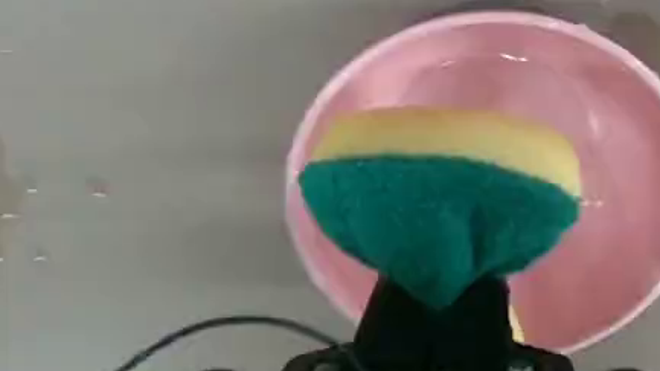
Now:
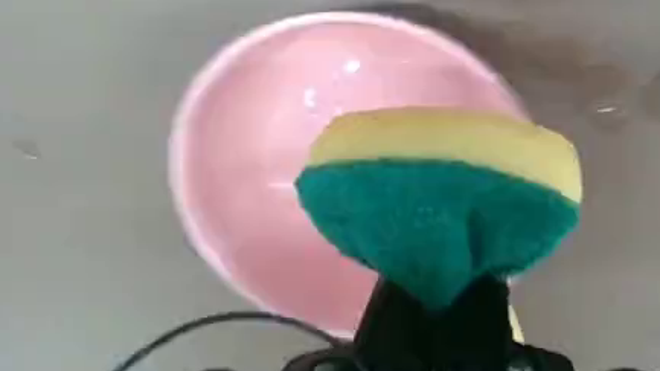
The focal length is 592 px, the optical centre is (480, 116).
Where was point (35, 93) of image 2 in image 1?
[109, 116]
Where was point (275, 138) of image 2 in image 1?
hidden
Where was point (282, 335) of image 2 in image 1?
hidden
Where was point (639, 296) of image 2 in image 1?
out of view
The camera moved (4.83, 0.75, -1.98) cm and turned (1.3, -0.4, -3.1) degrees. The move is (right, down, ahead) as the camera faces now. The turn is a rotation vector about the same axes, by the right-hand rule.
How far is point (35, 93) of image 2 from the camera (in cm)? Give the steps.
Match in image 1: (109, 116)
Lens distortion: small
Corrected for the turn = (109, 116) rotated by (-1.3, 0.4, 3.1) degrees = (115, 110)
Shift in x = 115 - 35 = 80 px
Pixels from centre = 115 - 480 = -365 px
Depth = (focal length * move right - pixels from centre * move ahead) / shift = (592 * 4.83 - (-365) * (-1.98)) / 80 = (2859.36 - 722.7) / 80 = 2136.66 / 80 = 26.7 cm
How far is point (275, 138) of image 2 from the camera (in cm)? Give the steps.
Match in image 1: hidden, so can't triangulate
Depth ~ 24.6 cm
